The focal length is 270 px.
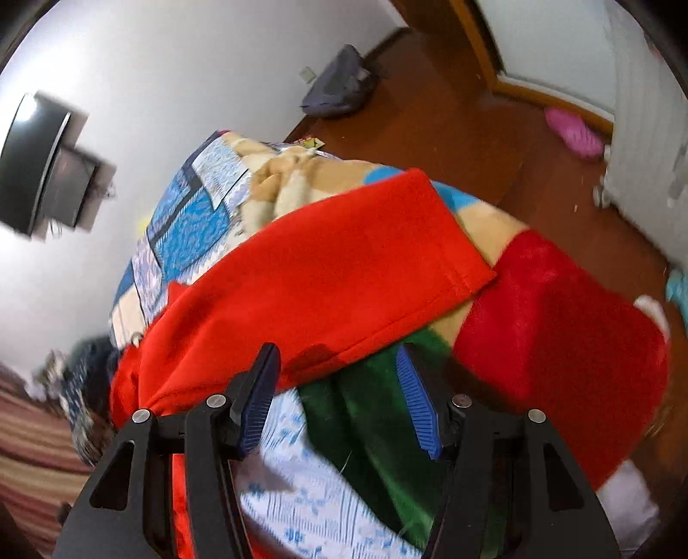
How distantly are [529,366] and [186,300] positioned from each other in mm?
185

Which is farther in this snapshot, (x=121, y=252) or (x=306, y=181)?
(x=121, y=252)

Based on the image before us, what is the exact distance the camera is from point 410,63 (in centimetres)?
105.0

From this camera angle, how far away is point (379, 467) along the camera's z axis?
0.295ft

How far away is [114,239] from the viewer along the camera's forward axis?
1.091m

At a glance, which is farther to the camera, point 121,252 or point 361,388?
point 121,252

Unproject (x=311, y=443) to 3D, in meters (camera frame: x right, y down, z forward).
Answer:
(-0.011, 0.073, 0.106)

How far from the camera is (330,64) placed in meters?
1.049

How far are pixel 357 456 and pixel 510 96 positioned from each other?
43.31 inches

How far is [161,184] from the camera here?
1121 mm

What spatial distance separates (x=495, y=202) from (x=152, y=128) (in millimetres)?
1511

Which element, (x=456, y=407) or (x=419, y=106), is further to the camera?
(x=419, y=106)

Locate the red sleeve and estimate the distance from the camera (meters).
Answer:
(327, 275), 0.137 meters

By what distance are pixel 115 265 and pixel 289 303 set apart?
164.7 centimetres

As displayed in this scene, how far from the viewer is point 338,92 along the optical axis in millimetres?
1026

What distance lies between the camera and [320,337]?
12.7 cm

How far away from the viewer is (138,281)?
0.629m

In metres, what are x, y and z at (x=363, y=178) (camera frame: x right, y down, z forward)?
(0.024, -0.093, 0.217)
